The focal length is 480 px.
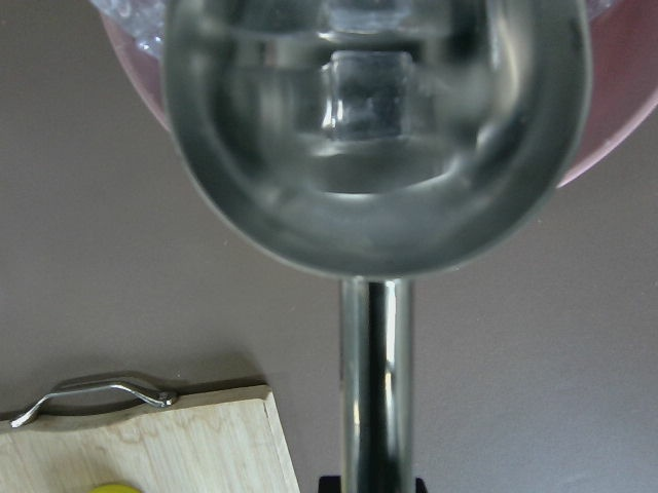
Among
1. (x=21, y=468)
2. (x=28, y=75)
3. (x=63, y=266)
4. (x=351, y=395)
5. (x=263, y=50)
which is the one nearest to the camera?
(x=351, y=395)

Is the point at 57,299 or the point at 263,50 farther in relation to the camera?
the point at 57,299

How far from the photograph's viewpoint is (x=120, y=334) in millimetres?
299

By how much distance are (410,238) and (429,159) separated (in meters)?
0.023

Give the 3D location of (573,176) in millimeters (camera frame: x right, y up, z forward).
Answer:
(80, 23, 157)

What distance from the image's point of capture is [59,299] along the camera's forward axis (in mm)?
297

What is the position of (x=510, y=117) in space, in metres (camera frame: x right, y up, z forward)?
(0.048, 0.034, 0.128)

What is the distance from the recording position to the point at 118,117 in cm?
26.5

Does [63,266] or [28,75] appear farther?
[63,266]

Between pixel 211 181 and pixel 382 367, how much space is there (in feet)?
0.205

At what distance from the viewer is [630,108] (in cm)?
15.1

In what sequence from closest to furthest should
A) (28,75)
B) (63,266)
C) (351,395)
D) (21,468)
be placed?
(351,395) → (28,75) → (63,266) → (21,468)

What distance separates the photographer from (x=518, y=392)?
0.280 metres

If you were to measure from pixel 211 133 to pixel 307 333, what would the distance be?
0.596ft

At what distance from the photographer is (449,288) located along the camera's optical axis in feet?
0.879

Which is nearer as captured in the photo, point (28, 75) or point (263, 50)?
point (263, 50)

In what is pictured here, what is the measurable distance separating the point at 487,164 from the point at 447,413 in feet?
0.670

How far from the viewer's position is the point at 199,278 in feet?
0.930

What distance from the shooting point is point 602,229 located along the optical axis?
25.1cm

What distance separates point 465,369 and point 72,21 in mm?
292

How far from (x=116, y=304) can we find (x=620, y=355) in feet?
0.978

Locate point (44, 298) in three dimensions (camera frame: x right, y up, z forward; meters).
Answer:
(-0.180, -0.034, 0.298)

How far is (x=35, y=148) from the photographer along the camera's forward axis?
274 millimetres
